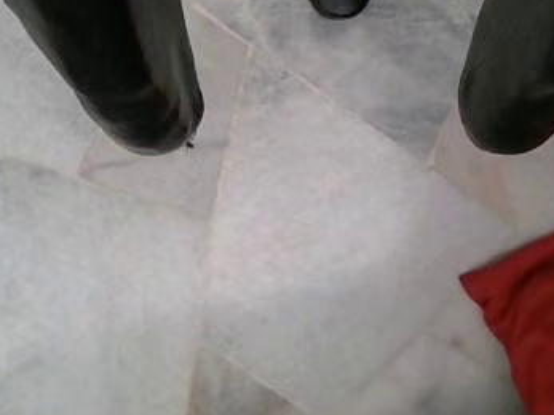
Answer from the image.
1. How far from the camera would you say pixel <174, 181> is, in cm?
Estimated at 65.8 centimetres.
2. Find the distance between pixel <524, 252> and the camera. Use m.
It's about 0.649 metres away.
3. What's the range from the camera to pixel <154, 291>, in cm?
Roughly 68.2 centimetres from the viewpoint.
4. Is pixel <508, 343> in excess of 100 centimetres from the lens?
no
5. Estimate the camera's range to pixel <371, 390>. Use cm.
I'd say 69.9 centimetres.
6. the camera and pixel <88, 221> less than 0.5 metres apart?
no
